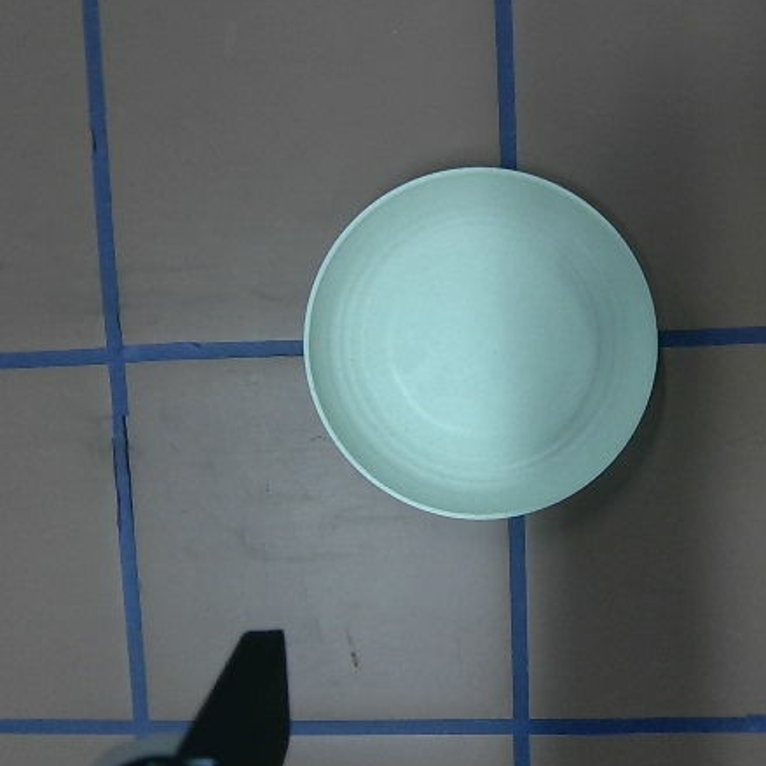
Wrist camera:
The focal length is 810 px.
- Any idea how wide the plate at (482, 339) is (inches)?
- roughly 7.9 inches
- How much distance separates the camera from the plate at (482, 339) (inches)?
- roughly 18.9 inches
